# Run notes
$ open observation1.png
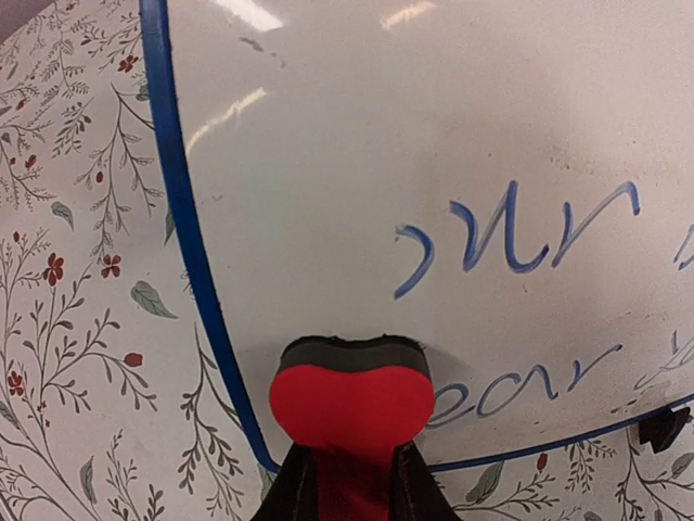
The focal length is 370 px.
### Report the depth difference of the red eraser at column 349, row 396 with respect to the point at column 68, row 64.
Roughly -5.7 inches.

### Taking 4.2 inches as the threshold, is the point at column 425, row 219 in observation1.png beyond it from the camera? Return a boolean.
False

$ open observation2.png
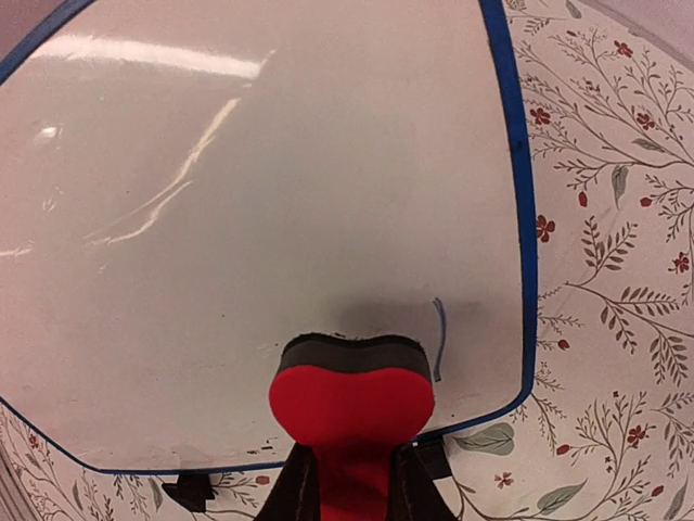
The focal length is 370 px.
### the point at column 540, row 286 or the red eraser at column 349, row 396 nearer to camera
Going with the red eraser at column 349, row 396.

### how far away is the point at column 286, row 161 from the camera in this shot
About 3.5 inches.

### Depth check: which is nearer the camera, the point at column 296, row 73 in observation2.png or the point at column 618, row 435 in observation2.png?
The point at column 296, row 73 in observation2.png is the nearer one.

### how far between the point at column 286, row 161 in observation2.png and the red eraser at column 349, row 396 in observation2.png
Best guess: 2.3 inches.

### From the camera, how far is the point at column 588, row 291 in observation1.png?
Maybe 3.4 inches.

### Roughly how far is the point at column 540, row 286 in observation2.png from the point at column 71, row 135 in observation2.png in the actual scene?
About 8.8 inches, straight-line.

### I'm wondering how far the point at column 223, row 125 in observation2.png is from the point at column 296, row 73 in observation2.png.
Roughly 0.9 inches in a straight line.

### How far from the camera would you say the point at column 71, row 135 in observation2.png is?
Depth: 3.0 inches.

